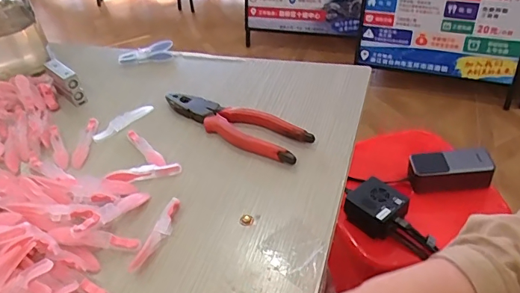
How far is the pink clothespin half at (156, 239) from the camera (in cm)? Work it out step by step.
Endpoints: (178, 199), (133, 271)
Real size ≈ 7.3 cm
Size in pixels = sqrt((178 - 133)^2 + (271 - 199)^2) = 85 px
Focal length ≈ 430 px
Depth = focal length * real size / size in pixels = 430 * 7.3 / 85 = 36.9 cm
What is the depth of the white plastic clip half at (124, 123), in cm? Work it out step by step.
Endpoints: (94, 140), (151, 105)
Real size ≈ 7.8 cm
Size in pixels = sqrt((151 - 94)^2 + (140 - 105)^2) = 67 px
Depth = focal length * real size / size in pixels = 430 * 7.8 / 67 = 50.1 cm
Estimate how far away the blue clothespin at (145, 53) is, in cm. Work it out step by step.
Endpoints: (118, 58), (171, 53)
Real size ≈ 7.7 cm
Size in pixels = sqrt((171 - 118)^2 + (58 - 53)^2) = 53 px
Depth = focal length * real size / size in pixels = 430 * 7.7 / 53 = 62.5 cm
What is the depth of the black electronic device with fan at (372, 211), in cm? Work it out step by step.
Endpoints: (347, 192), (395, 226)
Real size ≈ 9.4 cm
Size in pixels = sqrt((395 - 347)^2 + (226 - 192)^2) = 59 px
Depth = focal length * real size / size in pixels = 430 * 9.4 / 59 = 68.5 cm
